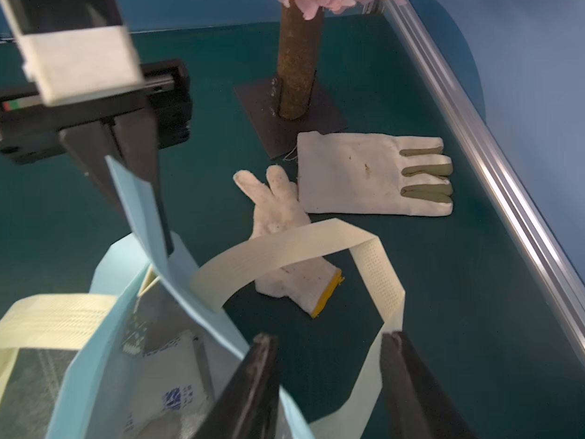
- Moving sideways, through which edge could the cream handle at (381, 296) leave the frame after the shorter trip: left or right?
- Right
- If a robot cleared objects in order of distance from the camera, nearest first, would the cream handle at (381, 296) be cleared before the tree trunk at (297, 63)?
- Yes
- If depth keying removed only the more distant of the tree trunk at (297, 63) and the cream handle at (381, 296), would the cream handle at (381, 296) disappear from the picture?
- No
